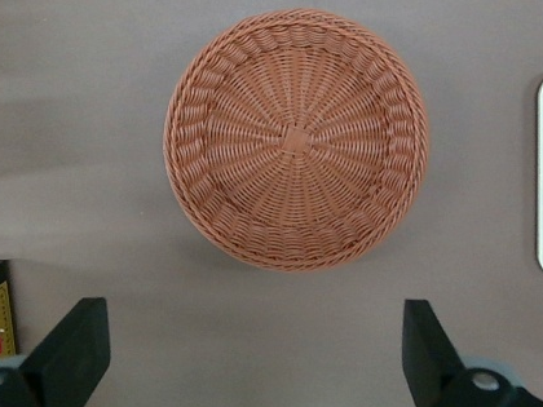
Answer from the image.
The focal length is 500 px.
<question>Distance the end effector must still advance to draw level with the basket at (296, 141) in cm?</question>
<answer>about 44 centimetres</answer>
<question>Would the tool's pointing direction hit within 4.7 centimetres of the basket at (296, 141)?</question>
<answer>yes</answer>
